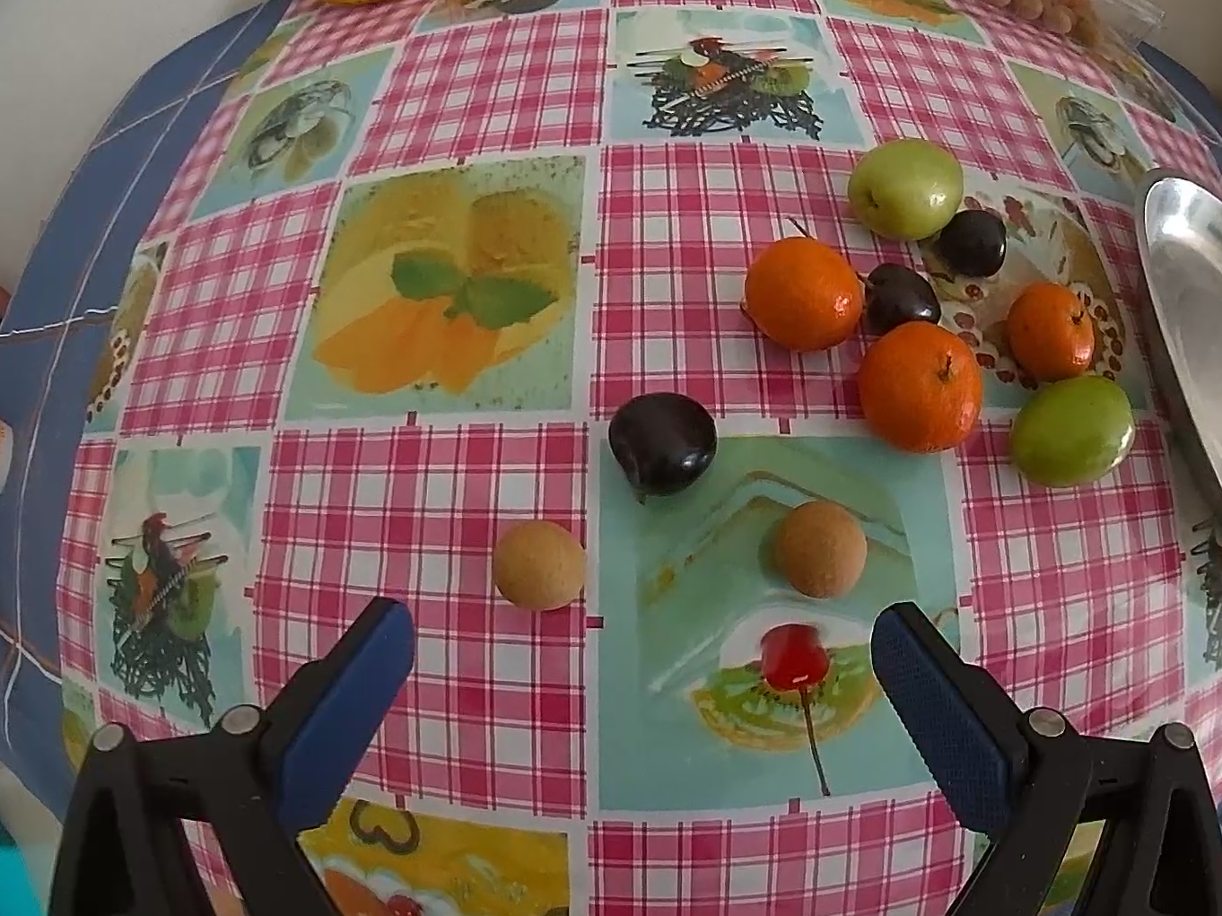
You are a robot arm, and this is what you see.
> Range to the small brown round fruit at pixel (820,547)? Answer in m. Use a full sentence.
Seen from the camera, the small brown round fruit at pixel (820,547) lies at a depth of 0.141 m.
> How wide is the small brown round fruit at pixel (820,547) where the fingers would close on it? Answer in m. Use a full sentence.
The small brown round fruit at pixel (820,547) has a width of 0.025 m.
